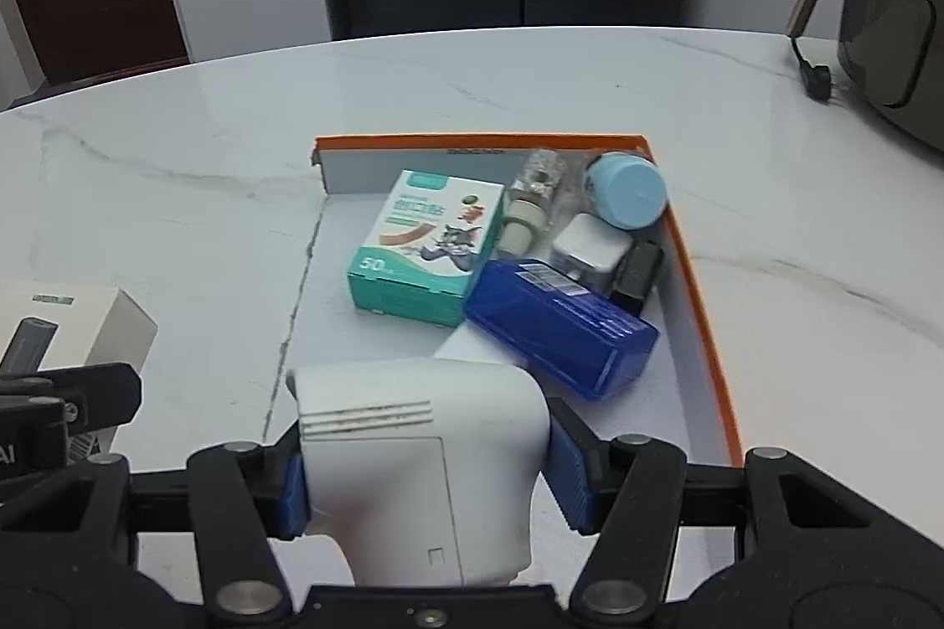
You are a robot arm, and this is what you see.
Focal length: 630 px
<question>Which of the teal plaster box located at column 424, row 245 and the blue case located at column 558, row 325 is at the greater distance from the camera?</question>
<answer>the teal plaster box</answer>
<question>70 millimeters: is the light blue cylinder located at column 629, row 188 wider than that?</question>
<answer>no</answer>
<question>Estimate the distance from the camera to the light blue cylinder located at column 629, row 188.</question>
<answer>351 millimeters</answer>
